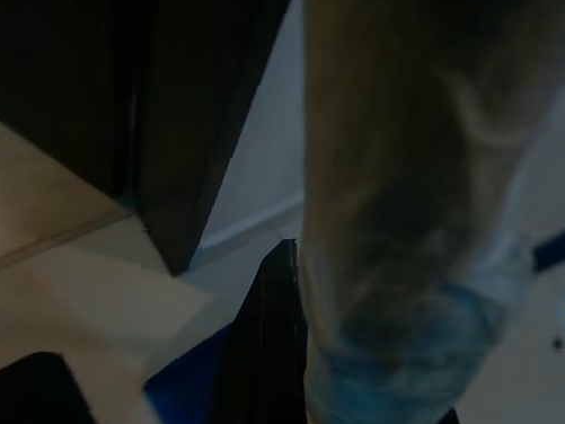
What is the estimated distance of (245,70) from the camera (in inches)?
15.77

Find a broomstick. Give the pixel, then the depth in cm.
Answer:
[420, 167], 5.9 cm

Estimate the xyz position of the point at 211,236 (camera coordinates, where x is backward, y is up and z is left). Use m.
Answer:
(-0.796, -0.041, 0.123)

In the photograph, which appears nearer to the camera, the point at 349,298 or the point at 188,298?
the point at 349,298

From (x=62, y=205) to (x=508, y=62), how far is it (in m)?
0.85

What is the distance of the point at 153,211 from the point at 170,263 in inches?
3.81

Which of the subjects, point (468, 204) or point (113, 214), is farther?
point (113, 214)

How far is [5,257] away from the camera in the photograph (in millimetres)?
769

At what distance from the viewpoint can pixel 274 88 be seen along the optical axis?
46.0 cm

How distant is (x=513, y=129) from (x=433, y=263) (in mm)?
21

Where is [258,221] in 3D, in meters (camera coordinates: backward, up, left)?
(-0.827, -0.017, 0.043)

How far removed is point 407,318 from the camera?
0.06 meters

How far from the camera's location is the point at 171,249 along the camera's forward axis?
0.77m

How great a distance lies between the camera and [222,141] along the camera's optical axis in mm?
496

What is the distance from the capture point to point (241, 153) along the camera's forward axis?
0.56 meters

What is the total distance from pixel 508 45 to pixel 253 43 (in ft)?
1.11

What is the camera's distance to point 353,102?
6.0 cm
